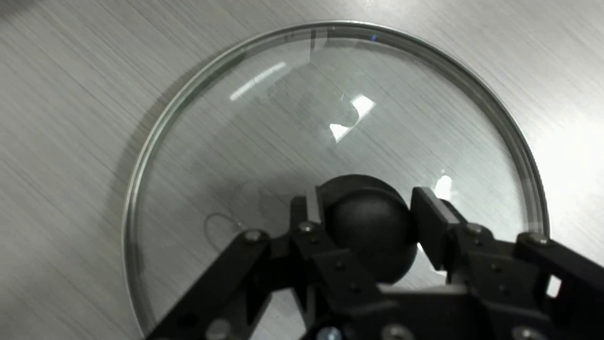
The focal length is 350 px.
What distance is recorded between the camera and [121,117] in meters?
0.22

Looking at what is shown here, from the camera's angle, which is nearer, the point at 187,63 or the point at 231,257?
the point at 231,257

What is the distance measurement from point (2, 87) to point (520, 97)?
0.34 m

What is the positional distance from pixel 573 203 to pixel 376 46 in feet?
0.55

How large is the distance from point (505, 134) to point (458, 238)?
13.4cm

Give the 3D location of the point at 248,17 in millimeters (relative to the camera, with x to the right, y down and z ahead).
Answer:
(-37, -102, 230)

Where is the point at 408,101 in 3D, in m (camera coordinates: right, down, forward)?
(0.068, -0.045, 0.224)

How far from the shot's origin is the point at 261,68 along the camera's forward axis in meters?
0.22

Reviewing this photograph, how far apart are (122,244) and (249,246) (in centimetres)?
12.7

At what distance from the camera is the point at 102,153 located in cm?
21.8

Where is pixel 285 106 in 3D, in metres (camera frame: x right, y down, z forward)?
(-0.012, -0.041, 0.219)

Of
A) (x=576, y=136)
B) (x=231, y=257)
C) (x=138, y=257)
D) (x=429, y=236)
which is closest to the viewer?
(x=231, y=257)

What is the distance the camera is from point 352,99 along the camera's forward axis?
0.22 metres

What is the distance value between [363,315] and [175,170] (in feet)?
0.55

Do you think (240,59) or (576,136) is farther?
(576,136)

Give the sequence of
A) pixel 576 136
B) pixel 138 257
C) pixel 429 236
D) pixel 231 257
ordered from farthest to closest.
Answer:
pixel 576 136
pixel 138 257
pixel 429 236
pixel 231 257

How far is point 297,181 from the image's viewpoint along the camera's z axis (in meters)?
0.22

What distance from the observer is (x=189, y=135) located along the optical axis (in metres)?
0.21

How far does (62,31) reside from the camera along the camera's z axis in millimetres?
222

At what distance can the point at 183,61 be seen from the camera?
22.5 cm

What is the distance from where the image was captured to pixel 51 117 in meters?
0.22

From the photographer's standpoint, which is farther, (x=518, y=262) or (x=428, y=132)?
(x=428, y=132)

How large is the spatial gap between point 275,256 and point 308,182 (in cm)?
10.3
